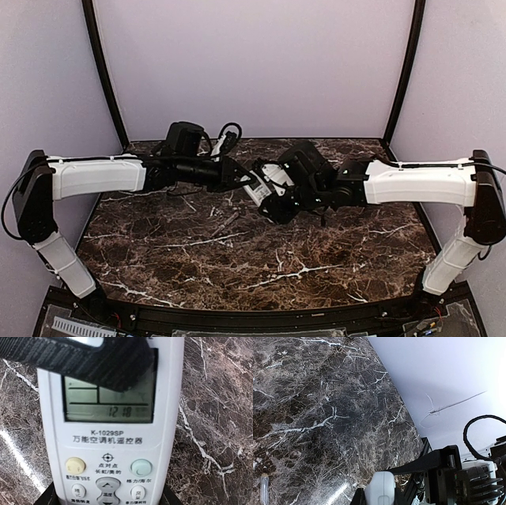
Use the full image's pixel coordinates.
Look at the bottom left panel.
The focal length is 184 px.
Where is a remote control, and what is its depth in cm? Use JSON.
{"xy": [108, 444], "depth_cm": 6.3}
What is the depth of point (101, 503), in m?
0.072
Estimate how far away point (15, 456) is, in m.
0.237
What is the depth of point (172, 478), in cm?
22.4
